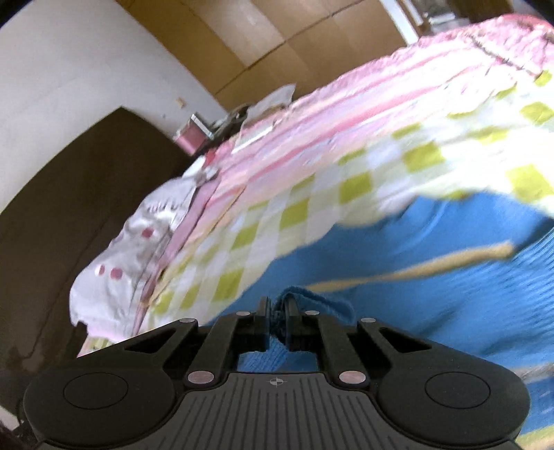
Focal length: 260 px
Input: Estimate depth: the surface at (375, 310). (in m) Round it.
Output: About 0.22 m.
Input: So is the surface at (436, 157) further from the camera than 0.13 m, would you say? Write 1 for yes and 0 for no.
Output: 1
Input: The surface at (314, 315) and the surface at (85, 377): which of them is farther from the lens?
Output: The surface at (314, 315).
